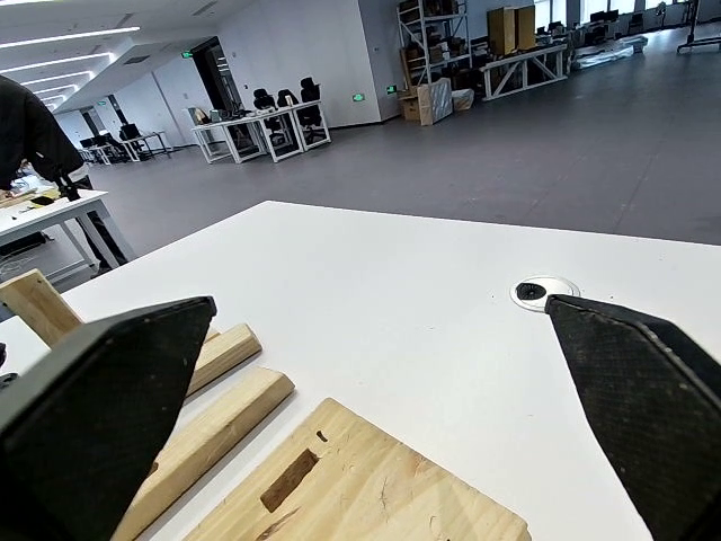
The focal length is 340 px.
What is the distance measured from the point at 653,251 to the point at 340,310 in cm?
30.9

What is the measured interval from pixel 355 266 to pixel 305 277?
0.07 meters

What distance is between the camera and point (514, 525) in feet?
0.49

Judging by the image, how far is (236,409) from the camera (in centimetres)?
25.2

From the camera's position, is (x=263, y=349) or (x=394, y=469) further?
(x=263, y=349)

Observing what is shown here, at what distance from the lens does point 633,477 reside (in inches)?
2.61

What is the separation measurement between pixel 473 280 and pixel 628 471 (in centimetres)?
29.6

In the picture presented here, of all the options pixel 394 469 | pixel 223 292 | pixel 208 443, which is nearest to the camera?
pixel 394 469

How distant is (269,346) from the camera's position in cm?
34.3

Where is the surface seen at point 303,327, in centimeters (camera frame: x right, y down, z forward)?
(-7.5, 4.3, 35.8)

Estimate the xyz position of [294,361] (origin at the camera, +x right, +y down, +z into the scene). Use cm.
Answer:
(-7.4, 6.9, 31.6)

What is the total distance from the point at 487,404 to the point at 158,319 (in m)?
0.21

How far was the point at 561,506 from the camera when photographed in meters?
0.17

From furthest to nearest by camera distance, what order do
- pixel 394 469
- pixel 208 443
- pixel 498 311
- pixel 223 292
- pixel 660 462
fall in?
pixel 223 292 > pixel 498 311 > pixel 208 443 > pixel 394 469 > pixel 660 462

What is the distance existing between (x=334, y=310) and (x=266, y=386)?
0.12m

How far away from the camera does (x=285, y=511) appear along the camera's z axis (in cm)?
17.8

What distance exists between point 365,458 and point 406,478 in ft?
0.09

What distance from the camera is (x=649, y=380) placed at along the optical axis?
0.203ft

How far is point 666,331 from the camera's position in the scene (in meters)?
0.06

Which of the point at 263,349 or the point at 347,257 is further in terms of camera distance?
the point at 347,257

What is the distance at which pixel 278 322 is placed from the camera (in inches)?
14.85

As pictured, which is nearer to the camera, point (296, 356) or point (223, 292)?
point (296, 356)

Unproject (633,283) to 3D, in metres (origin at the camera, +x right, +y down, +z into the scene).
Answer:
(0.222, -0.002, 0.295)
